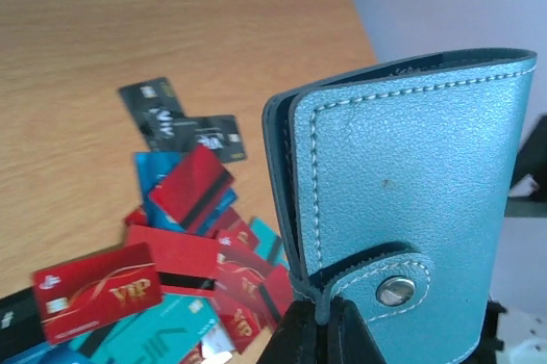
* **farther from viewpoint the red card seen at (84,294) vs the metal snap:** The red card
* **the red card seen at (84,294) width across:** 5 cm
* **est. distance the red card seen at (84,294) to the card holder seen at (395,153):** 31 cm
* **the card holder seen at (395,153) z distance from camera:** 9 cm
